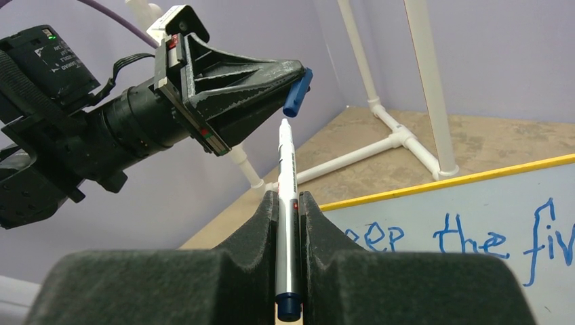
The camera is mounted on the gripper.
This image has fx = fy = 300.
<question>Give the depth of pixel (225,248) relative to the camera.</question>
<answer>~3.2 inches.</answer>
<question>From pixel (20,292), how far is pixel (399,73)?</question>
<answer>~32.4 inches.</answer>
<question>How far is pixel (306,225) from where the picture was taken?</question>
<answer>~4.0 inches.</answer>
